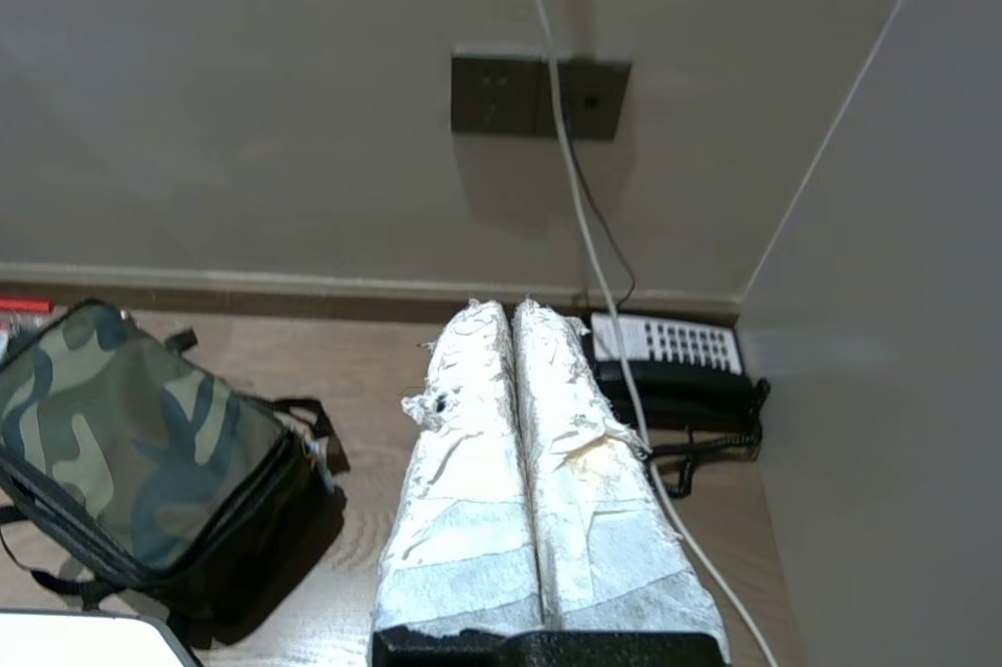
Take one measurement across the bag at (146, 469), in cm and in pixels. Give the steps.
Real span ≈ 29.0 cm
Endpoints: (76, 596), (202, 369)
Span in pixels = √((202 − 76)² + (596 − 369)²) = 260 px
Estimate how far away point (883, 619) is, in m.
0.552
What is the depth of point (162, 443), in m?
0.628
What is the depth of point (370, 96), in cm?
67.3
